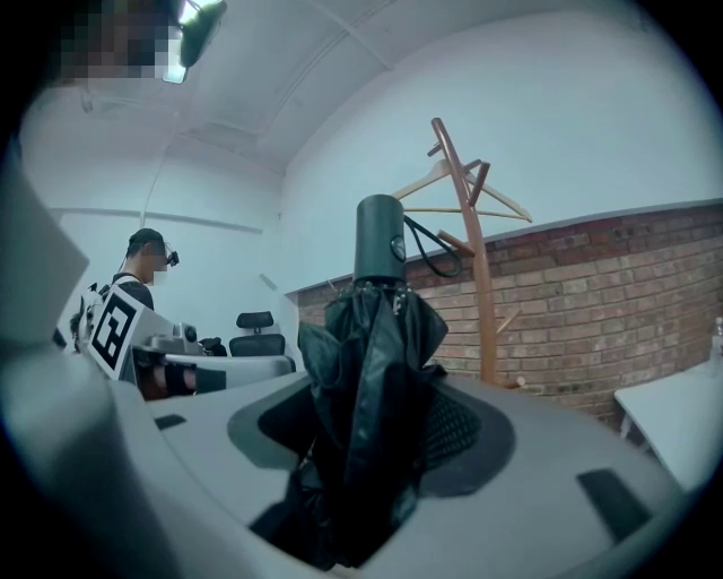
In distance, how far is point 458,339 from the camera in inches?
28.32

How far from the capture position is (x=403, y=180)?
78.1 cm

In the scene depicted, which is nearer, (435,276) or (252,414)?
(252,414)

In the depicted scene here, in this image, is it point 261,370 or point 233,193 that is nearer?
point 261,370

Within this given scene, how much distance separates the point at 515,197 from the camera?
0.455 meters

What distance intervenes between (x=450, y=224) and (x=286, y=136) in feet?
7.049

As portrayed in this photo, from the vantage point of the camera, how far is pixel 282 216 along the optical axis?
1794 mm

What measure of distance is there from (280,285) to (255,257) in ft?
1.332

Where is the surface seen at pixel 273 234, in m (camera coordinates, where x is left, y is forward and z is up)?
(1.059, 1.780, 0.620)

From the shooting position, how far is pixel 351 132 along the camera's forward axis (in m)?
1.076

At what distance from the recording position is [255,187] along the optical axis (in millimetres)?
1681

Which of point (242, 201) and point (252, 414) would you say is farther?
point (242, 201)

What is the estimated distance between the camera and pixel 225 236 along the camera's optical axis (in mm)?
1417

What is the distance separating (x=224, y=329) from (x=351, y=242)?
143.0cm

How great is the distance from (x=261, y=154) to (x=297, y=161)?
54.3 centimetres

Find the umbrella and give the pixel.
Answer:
(381, 344)

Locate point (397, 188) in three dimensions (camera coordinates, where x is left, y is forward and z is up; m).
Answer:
(-0.162, 0.809, 0.523)

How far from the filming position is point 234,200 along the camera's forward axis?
149.6 centimetres
